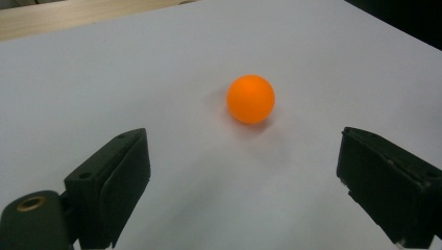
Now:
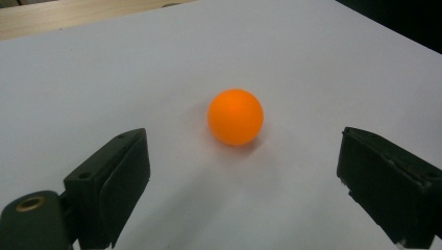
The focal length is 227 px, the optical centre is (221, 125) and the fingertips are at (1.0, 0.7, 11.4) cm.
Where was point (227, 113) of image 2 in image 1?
[245, 94]
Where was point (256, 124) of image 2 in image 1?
[269, 105]
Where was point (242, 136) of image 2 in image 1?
[257, 116]
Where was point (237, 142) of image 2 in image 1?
[252, 120]
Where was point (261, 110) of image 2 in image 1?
[273, 94]
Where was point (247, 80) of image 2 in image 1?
[259, 70]
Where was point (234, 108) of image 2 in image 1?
[250, 91]
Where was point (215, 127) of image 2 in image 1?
[233, 107]
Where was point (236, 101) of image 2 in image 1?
[251, 85]
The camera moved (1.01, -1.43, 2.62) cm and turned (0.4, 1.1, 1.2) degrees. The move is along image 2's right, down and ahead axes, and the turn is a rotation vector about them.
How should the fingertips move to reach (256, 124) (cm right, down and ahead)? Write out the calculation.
Match in image 1: (269, 105)
Lens distortion: small
Corrected for the turn = (269, 105) rotated by (-0.4, -1.1, -1.2) degrees = (264, 106)
Shift in y = 106 - 124 = -18 px
Pixels from centre = 106 - 125 = -19 px
Depth = (focal length × move down - pixels from centre × move ahead) / shift = (227 × (-1.43) - (-19) × 2.62) / (-18) = (-324.61 - (-49.78)) / (-18) = -274.83 / (-18) = 15.3 cm
Right of the camera = (x - centre x) × depth / focal length = (256 - 221) × 15.3 / 227 = 2.4 cm
Down from the camera = (y - centre y) × depth / focal length = (124 - 125) × 15.3 / 227 = -0.1 cm
Offset = (right, down, depth) - fingertips = (2.4, -0.1, 15.3) - (1.0, 0.7, 11.4) = (1.4, -0.8, 3.9) cm
Would closing now pinch that exact spot? no
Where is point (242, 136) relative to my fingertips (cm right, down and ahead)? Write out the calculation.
Match in image 1: (257, 116)
Lens distortion: small
Corrected for the turn = (257, 116) rotated by (-0.4, -1.1, -1.2) degrees = (252, 117)
Shift in y = 117 - 136 = -19 px
Pixels from centre = 117 - 125 = -8 px
Depth = (focal length × move down - pixels from centre × move ahead) / shift = (227 × (-1.43) - (-8) × 2.62) / (-19) = (-324.61 - (-20.96)) / (-19) = -303.65 / (-19) = 16.0 cm
Right of the camera = (x - centre x) × depth / focal length = (242 - 221) × 16.0 / 227 = 1.5 cm
Down from the camera = (y - centre y) × depth / focal length = (136 - 125) × 16.0 / 227 = 0.8 cm
Offset = (right, down, depth) - fingertips = (1.5, 0.8, 16.0) - (1.0, 0.7, 11.4) = (0.5, 0.1, 4.6) cm
Would closing now pinch that exact spot? no
